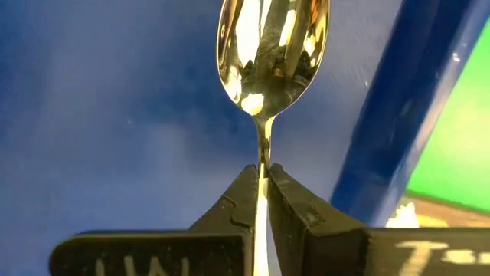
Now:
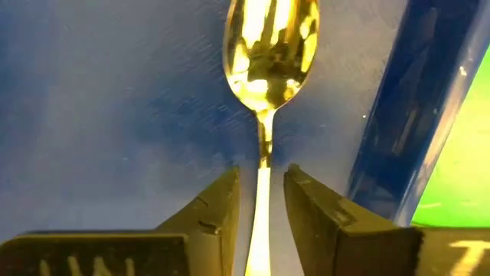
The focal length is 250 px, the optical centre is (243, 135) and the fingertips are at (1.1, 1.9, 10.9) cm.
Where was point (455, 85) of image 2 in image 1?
[447, 73]
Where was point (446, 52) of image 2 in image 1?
[442, 34]
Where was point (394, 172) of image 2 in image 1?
[383, 163]
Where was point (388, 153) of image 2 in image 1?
[378, 147]
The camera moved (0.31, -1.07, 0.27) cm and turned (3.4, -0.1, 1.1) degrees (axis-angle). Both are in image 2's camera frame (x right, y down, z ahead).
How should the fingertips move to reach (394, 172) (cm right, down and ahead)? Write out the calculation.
In image 1: (383, 163)
Lens distortion: small
Corrected for the turn = (383, 163) rotated by (-3.4, 0.1, -1.1) degrees = (385, 175)
Disparity in x = 385 - 394 = -9 px, too small to triangulate
Estimated depth ≈ 10.7 cm
Right of the camera = (x - centre x) * depth / focal length = (394 - 243) * 10.7 / 250 = 6.5 cm
Down from the camera = (y - centre y) * depth / focal length = (172 - 135) * 10.7 / 250 = 1.6 cm
Offset = (right, down, depth) - fingertips = (6.5, 1.6, 10.7) - (1.1, 1.9, 10.9) = (5.4, -0.3, -0.2) cm
If I closed now, would that point be between the fingertips? no
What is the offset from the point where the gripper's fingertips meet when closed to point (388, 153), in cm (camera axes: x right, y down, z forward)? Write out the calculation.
In image 1: (378, 147)
Lens distortion: small
Corrected for the turn = (378, 147) rotated by (-3.4, 0.1, -1.1) degrees = (379, 159)
Disparity in x = 379 - 388 = -9 px, too small to triangulate
Estimated depth ≈ 10.9 cm
Right of the camera = (x - centre x) * depth / focal length = (388 - 243) * 10.9 / 250 = 6.3 cm
Down from the camera = (y - centre y) * depth / focal length = (153 - 135) * 10.9 / 250 = 0.8 cm
Offset = (right, down, depth) - fingertips = (6.3, 0.8, 10.9) - (1.1, 1.9, 10.9) = (5.2, -1.1, 0.0) cm
If I closed now, would that point be between the fingertips? no
